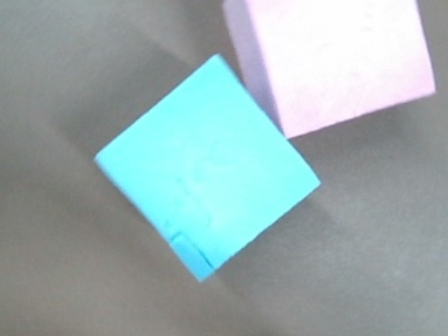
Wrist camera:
Q: The light blue block @ [206, 166] — how wide is it in reality in cm? Answer in JSON.
A: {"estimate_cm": 5.7}
Q: i need the depth for the light blue block @ [206, 166]
(in cm) Answer in JSON.
A: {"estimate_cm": 19.6}
